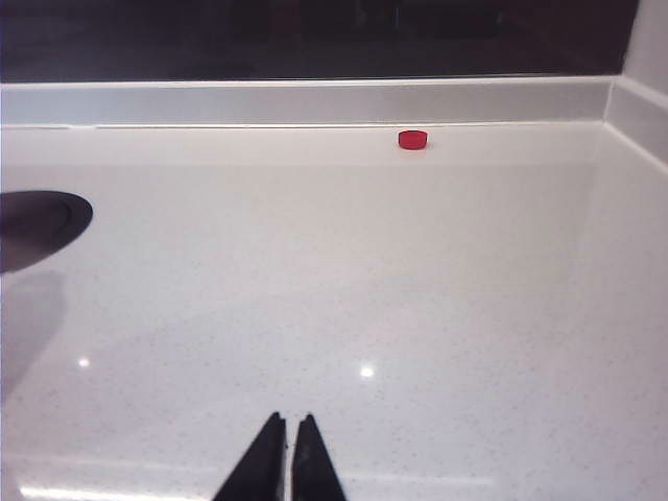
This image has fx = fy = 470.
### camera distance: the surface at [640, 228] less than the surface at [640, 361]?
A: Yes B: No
B

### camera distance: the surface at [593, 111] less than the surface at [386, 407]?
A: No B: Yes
A

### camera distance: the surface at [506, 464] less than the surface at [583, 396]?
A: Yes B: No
A

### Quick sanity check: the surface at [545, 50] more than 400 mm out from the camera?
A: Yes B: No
A

